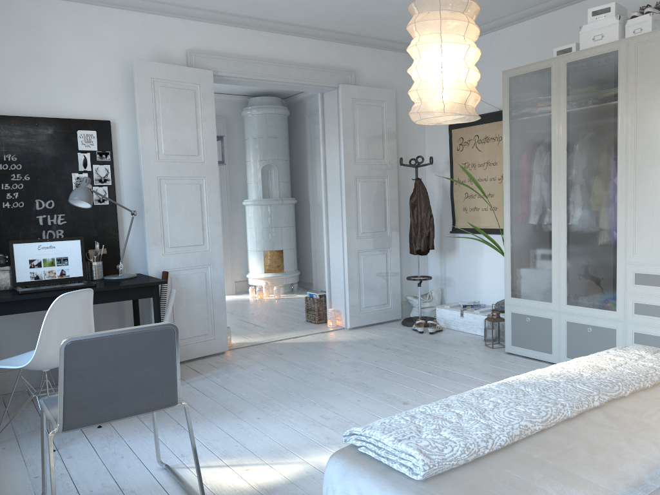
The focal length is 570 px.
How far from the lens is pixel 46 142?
402 cm

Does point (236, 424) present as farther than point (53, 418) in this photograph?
Yes

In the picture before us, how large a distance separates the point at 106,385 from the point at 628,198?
3209mm

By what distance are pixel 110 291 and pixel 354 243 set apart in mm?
2514

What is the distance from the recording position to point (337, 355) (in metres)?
4.66

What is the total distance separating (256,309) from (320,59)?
121 inches

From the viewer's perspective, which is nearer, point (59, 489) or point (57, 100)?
point (59, 489)

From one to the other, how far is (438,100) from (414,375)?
7.03 feet

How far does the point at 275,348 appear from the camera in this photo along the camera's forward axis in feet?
16.3

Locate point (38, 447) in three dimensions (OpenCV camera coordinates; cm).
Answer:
(-154, 100, 303)

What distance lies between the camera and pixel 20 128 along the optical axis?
392 cm

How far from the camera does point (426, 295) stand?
238 inches

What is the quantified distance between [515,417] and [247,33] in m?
4.23

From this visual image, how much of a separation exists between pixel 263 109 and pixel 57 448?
565 centimetres

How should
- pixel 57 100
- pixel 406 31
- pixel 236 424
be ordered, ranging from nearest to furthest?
pixel 236 424 → pixel 57 100 → pixel 406 31

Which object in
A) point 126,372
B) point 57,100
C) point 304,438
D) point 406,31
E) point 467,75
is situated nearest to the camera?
point 126,372

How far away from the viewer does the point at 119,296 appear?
371 centimetres

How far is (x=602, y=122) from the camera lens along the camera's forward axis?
20.8ft

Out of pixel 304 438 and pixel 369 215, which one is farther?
pixel 369 215

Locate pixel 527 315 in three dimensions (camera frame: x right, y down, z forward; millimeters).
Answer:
(1492, 434, 4315)

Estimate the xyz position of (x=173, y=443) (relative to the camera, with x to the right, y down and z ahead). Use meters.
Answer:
(-0.82, 0.98, 3.01)

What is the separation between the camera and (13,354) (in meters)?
4.02

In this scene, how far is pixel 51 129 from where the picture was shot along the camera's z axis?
13.2ft
